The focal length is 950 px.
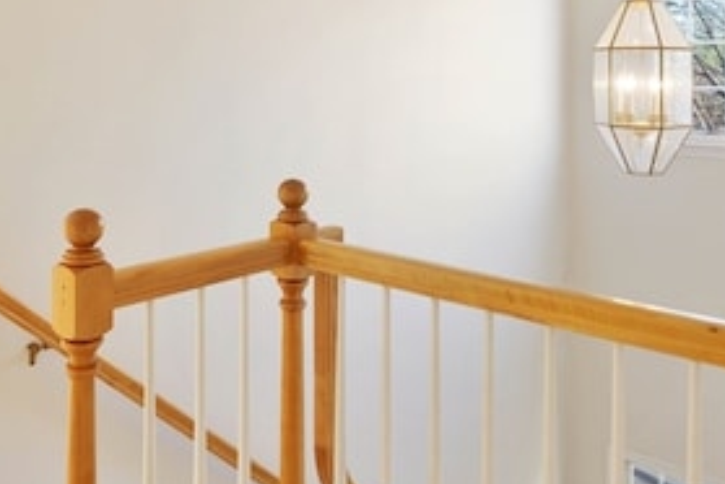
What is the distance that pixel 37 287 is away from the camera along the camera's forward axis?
2.79 meters

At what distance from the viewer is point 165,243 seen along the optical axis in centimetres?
322

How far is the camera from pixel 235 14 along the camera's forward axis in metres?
3.42

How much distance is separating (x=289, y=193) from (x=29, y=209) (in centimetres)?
115

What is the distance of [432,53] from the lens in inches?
179

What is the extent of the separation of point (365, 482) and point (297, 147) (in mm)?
1508

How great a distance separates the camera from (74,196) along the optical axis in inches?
113

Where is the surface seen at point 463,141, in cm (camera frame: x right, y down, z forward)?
(50, -51, 485)

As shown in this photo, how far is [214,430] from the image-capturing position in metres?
3.36

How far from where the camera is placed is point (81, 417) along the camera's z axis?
1617 millimetres

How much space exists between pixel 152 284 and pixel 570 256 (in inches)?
176

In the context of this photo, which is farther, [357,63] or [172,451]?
[357,63]

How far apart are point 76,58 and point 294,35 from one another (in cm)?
109

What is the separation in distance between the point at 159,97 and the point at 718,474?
3.81 metres

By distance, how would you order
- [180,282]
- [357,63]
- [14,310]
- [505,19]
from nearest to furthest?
[180,282], [14,310], [357,63], [505,19]

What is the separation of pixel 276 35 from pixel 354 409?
1628 millimetres

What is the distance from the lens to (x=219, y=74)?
3372 millimetres

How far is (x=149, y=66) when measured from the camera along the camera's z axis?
10.1 feet

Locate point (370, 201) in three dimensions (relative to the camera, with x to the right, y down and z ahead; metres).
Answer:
(0.03, -0.18, 4.25)

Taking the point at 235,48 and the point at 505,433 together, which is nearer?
the point at 235,48

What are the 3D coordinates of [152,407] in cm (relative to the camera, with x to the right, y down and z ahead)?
(-39, 30, 172)

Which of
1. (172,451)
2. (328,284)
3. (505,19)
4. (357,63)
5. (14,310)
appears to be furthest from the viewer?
(505,19)

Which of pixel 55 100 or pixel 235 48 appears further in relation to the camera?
pixel 235 48
